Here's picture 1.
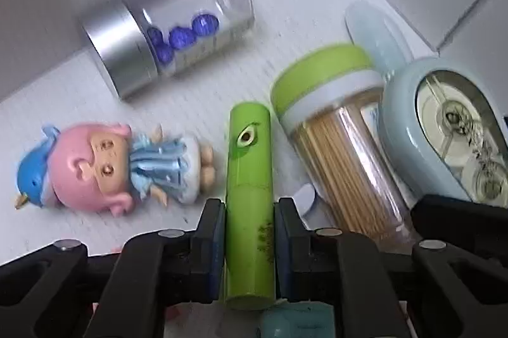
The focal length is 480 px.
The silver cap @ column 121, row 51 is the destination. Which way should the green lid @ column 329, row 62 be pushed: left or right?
left
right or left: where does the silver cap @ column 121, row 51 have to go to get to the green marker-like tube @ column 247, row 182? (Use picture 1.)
right
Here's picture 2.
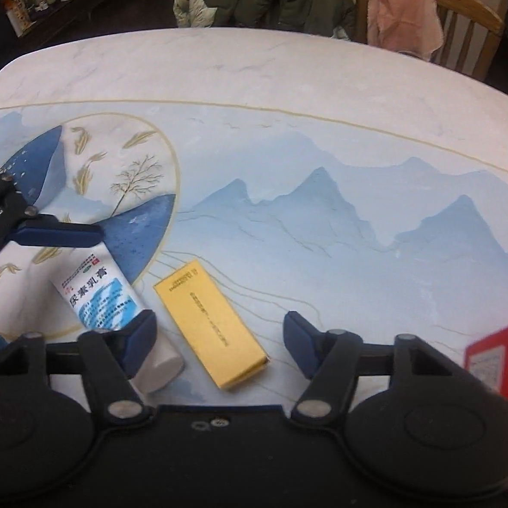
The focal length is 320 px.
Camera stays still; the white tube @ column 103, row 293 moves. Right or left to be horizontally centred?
right
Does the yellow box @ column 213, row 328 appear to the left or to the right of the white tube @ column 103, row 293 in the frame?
right
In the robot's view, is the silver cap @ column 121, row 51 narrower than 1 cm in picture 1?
no
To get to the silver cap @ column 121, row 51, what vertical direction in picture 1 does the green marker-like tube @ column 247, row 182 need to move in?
up
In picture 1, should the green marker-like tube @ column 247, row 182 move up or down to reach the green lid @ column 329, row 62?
up
